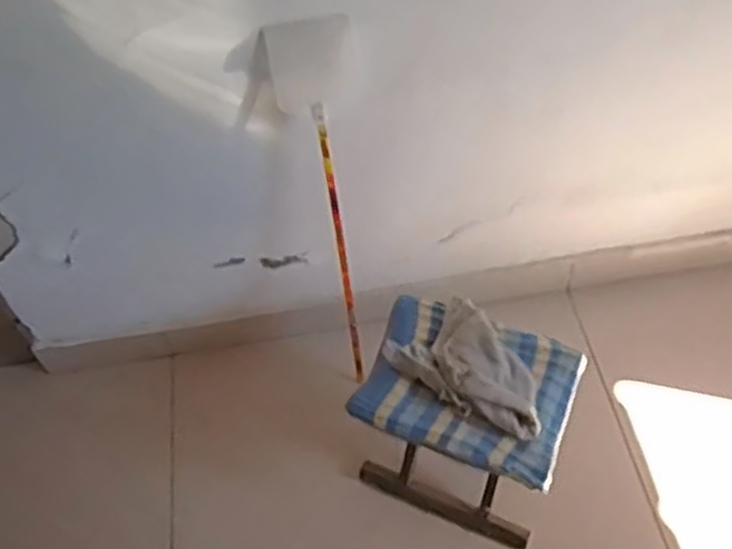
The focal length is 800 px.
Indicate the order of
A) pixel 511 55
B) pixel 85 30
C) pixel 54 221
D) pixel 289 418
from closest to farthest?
pixel 85 30 < pixel 511 55 < pixel 54 221 < pixel 289 418

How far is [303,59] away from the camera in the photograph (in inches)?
42.37

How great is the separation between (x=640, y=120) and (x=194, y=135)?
0.70m

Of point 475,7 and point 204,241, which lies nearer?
point 475,7

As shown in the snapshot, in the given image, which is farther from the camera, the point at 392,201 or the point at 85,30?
the point at 392,201

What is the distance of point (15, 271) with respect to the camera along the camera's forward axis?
1.33 m

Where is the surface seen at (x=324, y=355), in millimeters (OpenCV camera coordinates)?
(-79, 149, 1469)

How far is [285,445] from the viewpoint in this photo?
55.38 inches

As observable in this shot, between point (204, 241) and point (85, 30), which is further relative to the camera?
point (204, 241)

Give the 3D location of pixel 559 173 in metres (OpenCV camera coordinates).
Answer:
(0.324, -0.172, 1.366)

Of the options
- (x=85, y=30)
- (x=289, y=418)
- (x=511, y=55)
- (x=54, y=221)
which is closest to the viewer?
(x=85, y=30)

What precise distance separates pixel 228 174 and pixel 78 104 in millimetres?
246

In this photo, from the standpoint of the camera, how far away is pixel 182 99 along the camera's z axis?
1.12 metres

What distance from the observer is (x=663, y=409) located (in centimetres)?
141.4

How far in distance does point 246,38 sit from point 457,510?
2.591 feet

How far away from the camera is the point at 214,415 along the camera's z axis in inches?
57.87

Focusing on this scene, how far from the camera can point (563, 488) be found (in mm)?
1324

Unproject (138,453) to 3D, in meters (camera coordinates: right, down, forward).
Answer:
(-0.421, 0.330, 1.459)

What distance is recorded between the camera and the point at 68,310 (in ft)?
4.67

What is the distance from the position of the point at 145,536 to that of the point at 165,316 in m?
0.38

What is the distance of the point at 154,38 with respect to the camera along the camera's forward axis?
40.04 inches

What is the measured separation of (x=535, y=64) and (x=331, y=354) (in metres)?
0.62

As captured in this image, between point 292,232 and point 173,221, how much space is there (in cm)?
19.9
